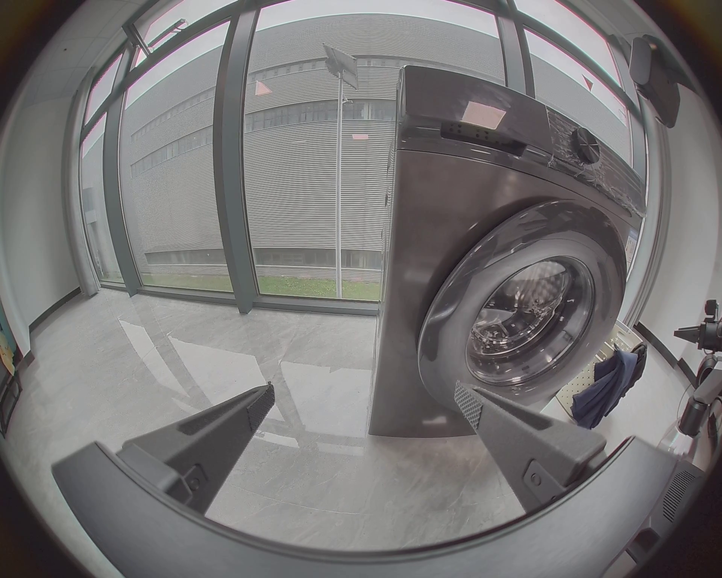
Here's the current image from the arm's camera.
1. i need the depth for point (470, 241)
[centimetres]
24.3
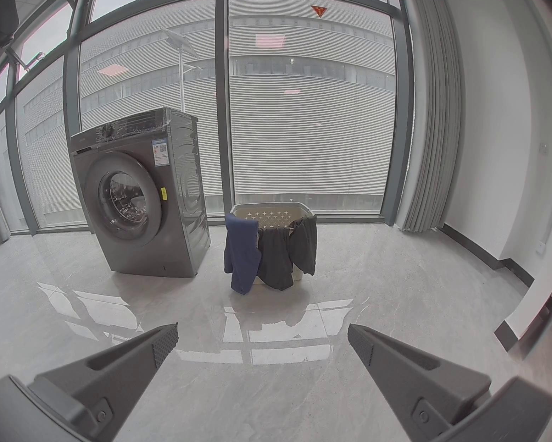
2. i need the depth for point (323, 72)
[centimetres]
121.4
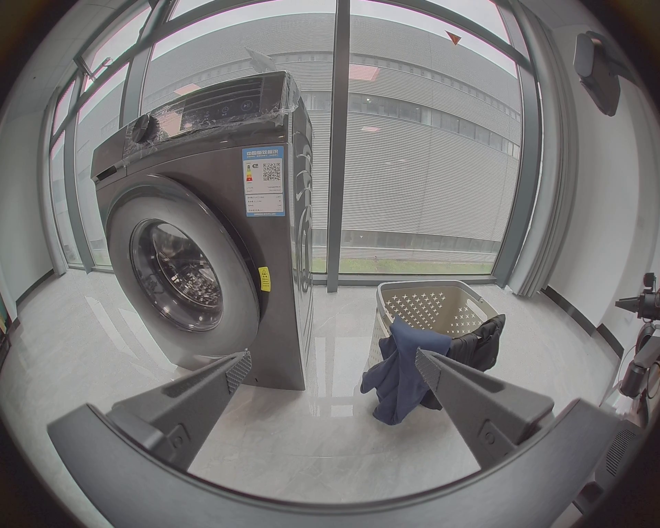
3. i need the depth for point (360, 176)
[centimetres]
95.4
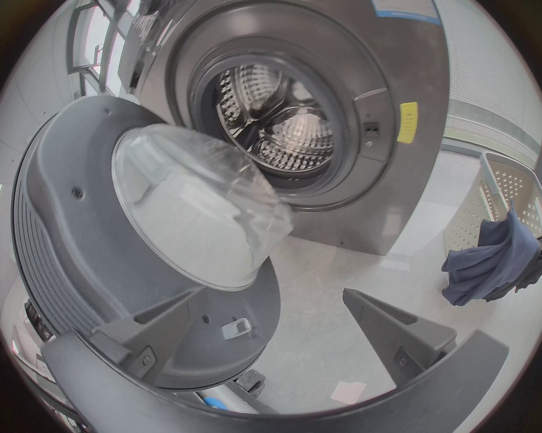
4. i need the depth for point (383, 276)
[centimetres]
40.3
